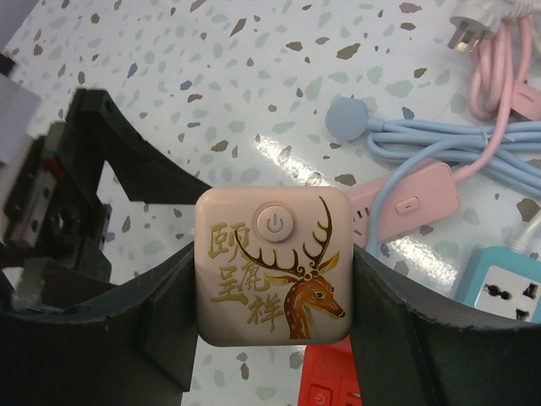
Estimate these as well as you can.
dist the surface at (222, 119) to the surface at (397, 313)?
321 mm.
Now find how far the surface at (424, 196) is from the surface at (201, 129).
241 mm.
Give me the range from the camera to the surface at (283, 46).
358 mm.
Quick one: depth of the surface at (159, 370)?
88 mm.
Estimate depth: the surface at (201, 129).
369 mm.
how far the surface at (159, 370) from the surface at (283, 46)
349 mm.
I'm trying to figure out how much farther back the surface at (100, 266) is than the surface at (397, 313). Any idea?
142 mm.
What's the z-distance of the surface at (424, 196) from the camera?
252 mm.
